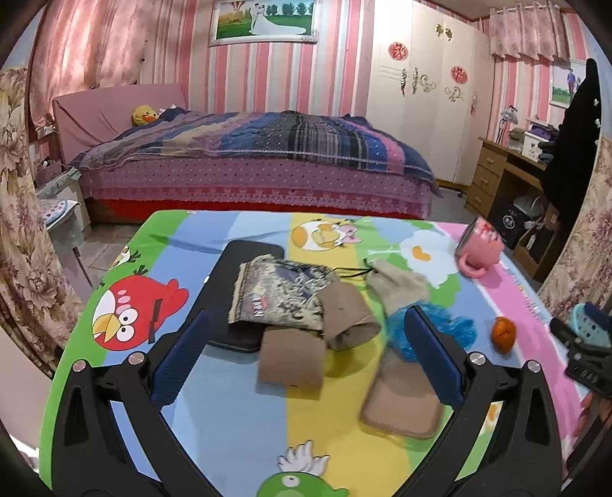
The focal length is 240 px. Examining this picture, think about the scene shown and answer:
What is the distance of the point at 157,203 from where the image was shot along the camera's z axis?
104.5 centimetres

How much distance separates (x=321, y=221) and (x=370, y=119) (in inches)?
83.60

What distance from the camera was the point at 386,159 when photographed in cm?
95.4

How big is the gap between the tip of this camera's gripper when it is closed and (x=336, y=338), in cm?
9.7

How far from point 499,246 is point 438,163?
2452 millimetres

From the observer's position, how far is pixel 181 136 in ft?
3.227

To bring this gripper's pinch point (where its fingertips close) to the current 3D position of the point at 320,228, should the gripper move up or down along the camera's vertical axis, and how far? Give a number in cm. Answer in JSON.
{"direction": "up", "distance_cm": 5.8}

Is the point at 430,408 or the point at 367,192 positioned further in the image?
the point at 367,192

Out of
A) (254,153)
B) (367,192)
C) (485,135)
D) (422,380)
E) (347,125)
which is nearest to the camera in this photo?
(422,380)

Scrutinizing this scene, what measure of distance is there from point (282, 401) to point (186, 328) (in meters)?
0.126

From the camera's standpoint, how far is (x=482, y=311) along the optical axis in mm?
247

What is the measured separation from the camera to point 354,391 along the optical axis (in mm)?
173

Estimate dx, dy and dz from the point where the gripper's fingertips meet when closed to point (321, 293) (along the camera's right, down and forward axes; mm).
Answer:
(16, 14, 95)

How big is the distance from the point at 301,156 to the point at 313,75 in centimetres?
209.1

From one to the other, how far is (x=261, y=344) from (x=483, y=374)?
0.181 m

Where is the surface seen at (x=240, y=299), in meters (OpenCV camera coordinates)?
(-0.062, 0.053, 0.214)

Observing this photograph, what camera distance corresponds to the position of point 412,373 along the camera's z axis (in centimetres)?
18.3

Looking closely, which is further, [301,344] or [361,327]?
[361,327]

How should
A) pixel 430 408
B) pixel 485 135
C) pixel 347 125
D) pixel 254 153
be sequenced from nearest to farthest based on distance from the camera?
pixel 430 408, pixel 254 153, pixel 347 125, pixel 485 135

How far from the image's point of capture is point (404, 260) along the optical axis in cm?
32.9

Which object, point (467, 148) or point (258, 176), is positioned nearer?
point (258, 176)

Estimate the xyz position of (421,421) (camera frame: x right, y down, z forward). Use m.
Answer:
(0.097, 0.150, 0.138)

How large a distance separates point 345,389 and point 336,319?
0.064m

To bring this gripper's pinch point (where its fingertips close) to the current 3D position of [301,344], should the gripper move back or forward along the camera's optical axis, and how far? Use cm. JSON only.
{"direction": "forward", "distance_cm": 5.6}

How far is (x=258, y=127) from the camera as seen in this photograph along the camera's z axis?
1087 mm

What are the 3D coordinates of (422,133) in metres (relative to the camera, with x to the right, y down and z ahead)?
(1.220, -1.158, 2.074)

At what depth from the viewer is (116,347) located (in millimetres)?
169
